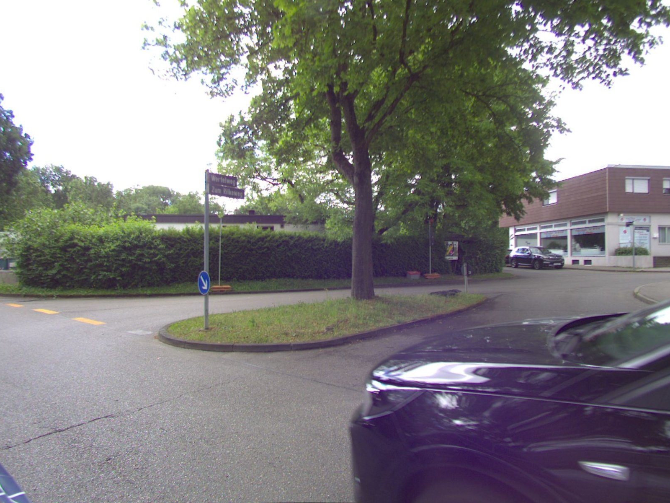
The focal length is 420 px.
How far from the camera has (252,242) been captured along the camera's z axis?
18731 millimetres

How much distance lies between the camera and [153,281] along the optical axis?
17008 mm

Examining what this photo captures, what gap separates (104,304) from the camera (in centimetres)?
1348

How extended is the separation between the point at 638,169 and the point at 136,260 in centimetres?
3398

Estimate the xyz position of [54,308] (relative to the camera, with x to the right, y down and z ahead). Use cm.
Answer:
(-859, 169, 1233)

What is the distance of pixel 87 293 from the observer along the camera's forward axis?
16.3 meters

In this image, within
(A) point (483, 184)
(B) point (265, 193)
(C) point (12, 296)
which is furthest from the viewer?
(B) point (265, 193)

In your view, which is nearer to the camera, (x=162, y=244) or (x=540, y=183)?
(x=162, y=244)

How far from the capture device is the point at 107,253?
16197 mm

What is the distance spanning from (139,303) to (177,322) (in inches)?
210

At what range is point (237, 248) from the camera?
18.4m

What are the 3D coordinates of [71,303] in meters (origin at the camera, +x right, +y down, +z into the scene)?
(-9.13, 1.75, 13.98)

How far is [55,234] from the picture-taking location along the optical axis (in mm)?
17026

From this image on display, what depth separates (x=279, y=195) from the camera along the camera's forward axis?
30.4m

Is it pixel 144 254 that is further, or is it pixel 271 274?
pixel 271 274

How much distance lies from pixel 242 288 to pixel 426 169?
8.99 m

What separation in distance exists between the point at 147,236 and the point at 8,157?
1579 inches

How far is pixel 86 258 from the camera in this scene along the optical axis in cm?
1644

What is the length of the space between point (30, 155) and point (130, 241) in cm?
3516

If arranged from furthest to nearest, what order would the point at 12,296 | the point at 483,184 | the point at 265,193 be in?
the point at 265,193
the point at 483,184
the point at 12,296

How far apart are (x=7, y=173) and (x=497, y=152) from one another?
4484 cm

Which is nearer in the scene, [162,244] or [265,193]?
[162,244]

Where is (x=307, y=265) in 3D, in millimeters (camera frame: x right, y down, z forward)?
(-1378, 667, 20070)
